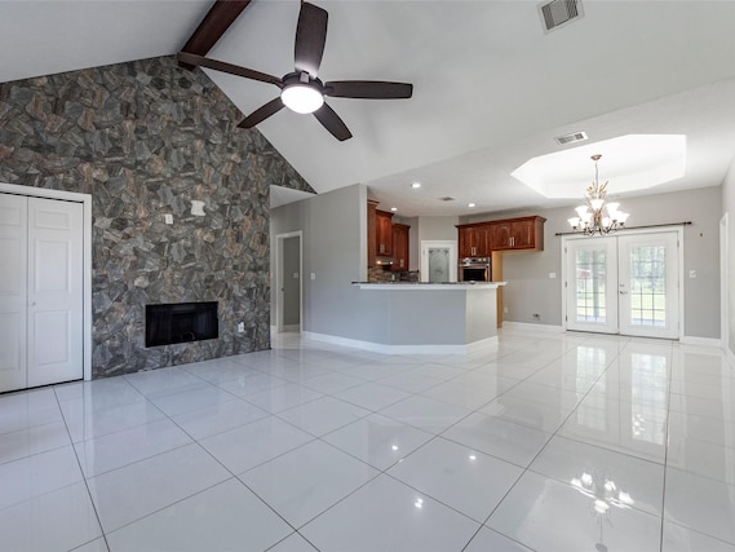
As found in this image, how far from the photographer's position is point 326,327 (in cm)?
617

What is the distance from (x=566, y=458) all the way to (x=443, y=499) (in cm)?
96

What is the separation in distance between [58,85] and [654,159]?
816 cm

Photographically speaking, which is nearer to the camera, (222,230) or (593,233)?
(222,230)

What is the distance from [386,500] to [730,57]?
410 cm

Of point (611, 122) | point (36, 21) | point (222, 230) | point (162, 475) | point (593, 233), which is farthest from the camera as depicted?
point (593, 233)

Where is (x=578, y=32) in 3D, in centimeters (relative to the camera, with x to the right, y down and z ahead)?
(176, -203, 286)

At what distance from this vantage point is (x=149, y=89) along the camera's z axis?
167 inches

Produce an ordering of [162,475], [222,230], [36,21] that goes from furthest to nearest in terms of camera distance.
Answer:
[222,230] > [36,21] > [162,475]

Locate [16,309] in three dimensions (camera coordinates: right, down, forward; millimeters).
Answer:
(-3616, 346, 3358)

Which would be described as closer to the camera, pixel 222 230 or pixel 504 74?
pixel 504 74

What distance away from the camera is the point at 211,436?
2395 millimetres

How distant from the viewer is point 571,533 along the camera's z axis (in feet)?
4.94

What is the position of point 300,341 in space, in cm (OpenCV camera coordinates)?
(-124, 121, 612)

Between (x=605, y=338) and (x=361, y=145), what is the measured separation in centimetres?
578

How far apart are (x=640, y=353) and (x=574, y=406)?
123 inches

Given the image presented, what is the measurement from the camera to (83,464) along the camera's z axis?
6.66 ft

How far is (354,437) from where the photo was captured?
238cm

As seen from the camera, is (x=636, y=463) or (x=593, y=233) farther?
(x=593, y=233)

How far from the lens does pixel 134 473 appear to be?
1933 millimetres

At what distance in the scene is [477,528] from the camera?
1.53 metres

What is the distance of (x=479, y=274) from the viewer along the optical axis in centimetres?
798

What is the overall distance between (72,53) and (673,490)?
5995 millimetres
